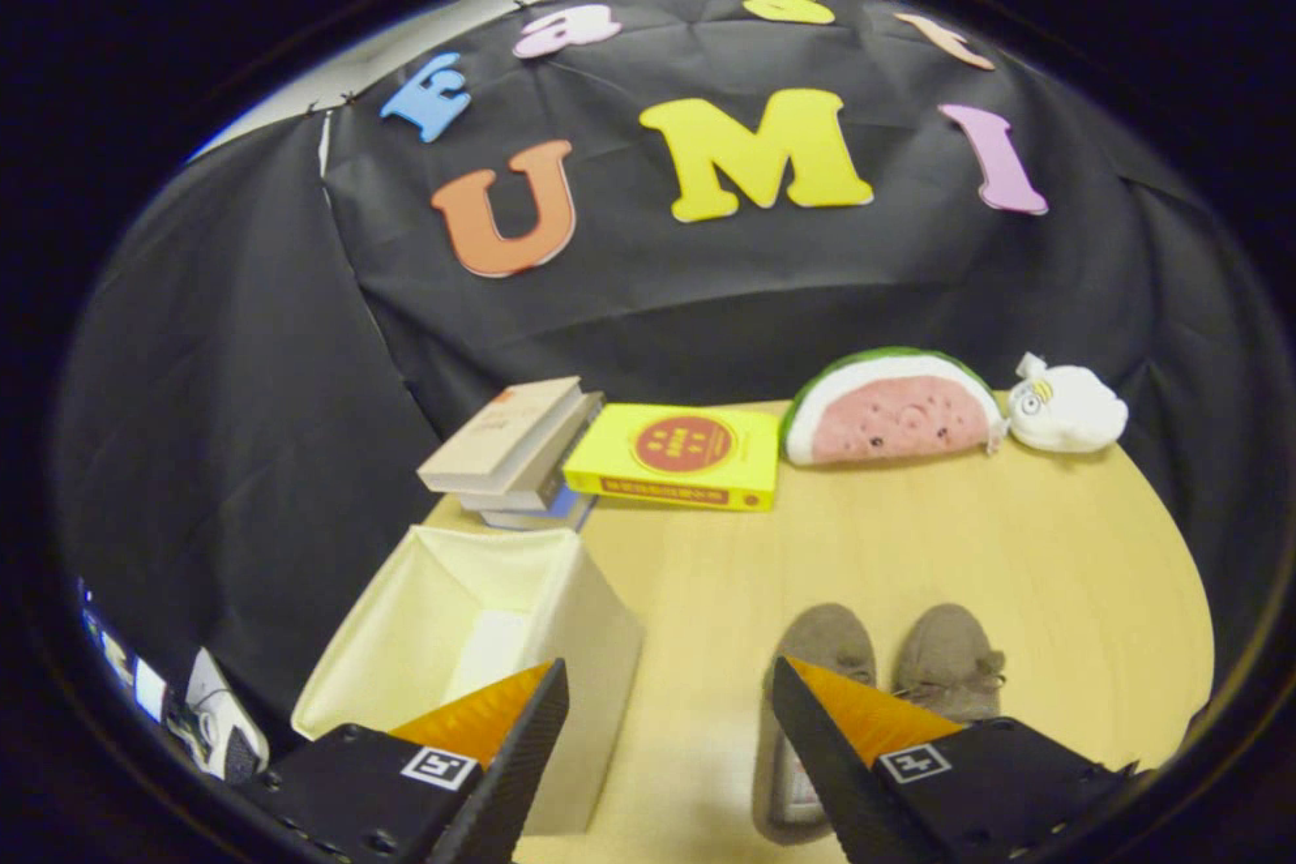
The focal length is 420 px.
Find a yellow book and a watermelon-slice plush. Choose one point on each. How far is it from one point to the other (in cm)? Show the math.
Yellow book: pixel (661, 452), depth ≈ 53.4 cm
Watermelon-slice plush: pixel (898, 402), depth ≈ 45.9 cm
Offset in the image plane ≈ 29.9 cm
Depth offset = 53.4 − 45.9 = 7.5 cm
Straight-line distance = √(offset in the image plane² + depth offset²) = √(29.9² + 7.5²) = 30.8 cm
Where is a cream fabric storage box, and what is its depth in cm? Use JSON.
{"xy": [480, 604], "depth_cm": 40.5}
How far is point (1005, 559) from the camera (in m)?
0.341
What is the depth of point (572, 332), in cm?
79.0
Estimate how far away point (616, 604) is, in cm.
32.5
